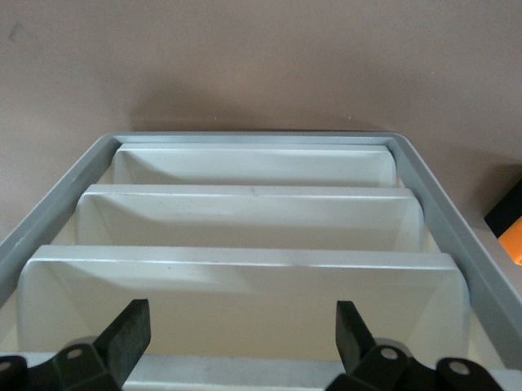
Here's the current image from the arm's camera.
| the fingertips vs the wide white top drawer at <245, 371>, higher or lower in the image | higher |
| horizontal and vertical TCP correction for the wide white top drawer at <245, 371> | 2 mm right and 10 mm down |
